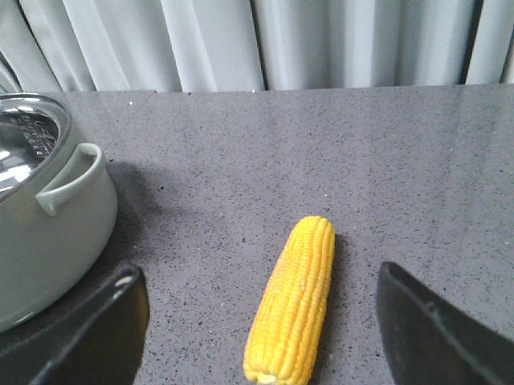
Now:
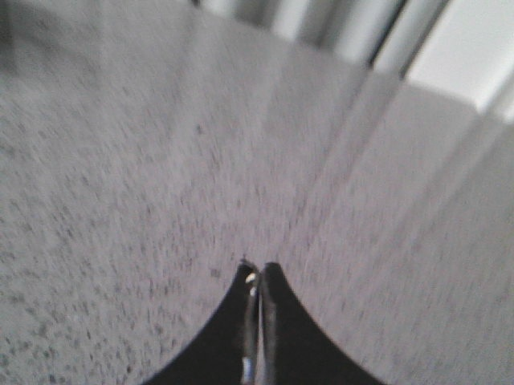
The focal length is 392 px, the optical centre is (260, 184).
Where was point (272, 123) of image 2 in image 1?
[381, 225]
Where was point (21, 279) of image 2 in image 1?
out of view
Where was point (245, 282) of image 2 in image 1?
on the gripper
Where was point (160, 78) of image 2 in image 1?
[268, 211]
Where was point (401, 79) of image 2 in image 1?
[507, 86]
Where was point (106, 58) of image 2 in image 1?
[221, 207]
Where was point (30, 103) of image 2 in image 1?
[183, 292]
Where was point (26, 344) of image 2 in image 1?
out of view
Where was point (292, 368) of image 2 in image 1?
on the gripper
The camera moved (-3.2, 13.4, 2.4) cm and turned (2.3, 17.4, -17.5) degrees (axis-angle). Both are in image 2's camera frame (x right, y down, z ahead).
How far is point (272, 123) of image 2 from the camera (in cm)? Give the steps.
Same point in image 1: (381, 225)
Lens distortion: small
Corrected for the turn = (381, 225) rotated by (-2.3, -17.4, 17.5) degrees = (241, 255)
Shift in y = 255 - 123 = 132 px
Pixels from centre = 255 - 184 = 71 px
Depth = (focal length * move down - pixels from centre * move ahead) / shift = (392 * 13.4 - 71 * 2.4) / 132 = (5252.8 - 170.4) / 132 = 5082.4 / 132 = 38.5 cm
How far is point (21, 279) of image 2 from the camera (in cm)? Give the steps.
Same point in image 1: out of view, so can't triangulate
Depth by eye: about 19.4 cm
